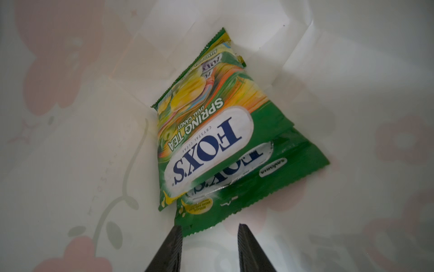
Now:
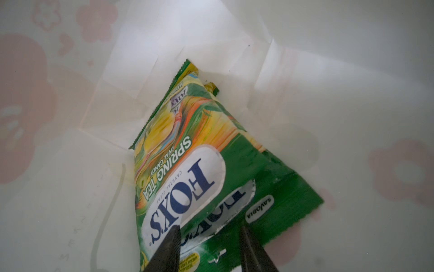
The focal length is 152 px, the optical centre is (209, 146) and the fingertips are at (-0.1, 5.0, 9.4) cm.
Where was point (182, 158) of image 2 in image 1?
[213, 115]
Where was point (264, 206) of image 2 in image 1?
[277, 165]
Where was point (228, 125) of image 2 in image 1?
[260, 93]
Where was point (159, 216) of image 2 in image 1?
[183, 163]
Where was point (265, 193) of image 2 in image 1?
[280, 156]
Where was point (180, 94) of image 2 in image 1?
[213, 60]
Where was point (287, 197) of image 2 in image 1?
[299, 160]
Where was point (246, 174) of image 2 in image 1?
[271, 133]
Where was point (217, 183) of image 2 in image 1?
[244, 138]
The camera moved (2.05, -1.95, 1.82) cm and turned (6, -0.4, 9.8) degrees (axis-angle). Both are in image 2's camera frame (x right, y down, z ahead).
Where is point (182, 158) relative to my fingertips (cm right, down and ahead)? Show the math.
In image 1: (213, 115)
Lens distortion: small, but non-square pixels can throw off triangulation
Depth ≈ 11.7 cm
Right of the camera = (x − centre x) × depth ÷ focal length = (182 − 209) × 11.7 ÷ 152 = -2.1 cm
Down from the camera = (y − centre y) × depth ÷ focal length = (158 − 146) × 11.7 ÷ 152 = 0.9 cm
From the fingertips = (right, down, depth) − fingertips = (-2.1, 0.9, 11.7) − (-0.1, 5.0, 9.4) = (-2.0, -4.1, 2.3) cm
Would closing now pinch that exact spot? no
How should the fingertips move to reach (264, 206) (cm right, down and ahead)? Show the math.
In image 1: (277, 165)
Lens distortion: small, but non-square pixels can throw off triangulation
Depth ≈ 9.6 cm
Right of the camera ≈ 3.5 cm
Down from the camera ≈ 3.5 cm
From the fingertips = (right, down, depth) − fingertips = (3.5, 3.5, 9.6) − (-0.1, 5.0, 9.4) = (3.6, -1.5, 0.2) cm
Would closing now pinch that exact spot? maybe
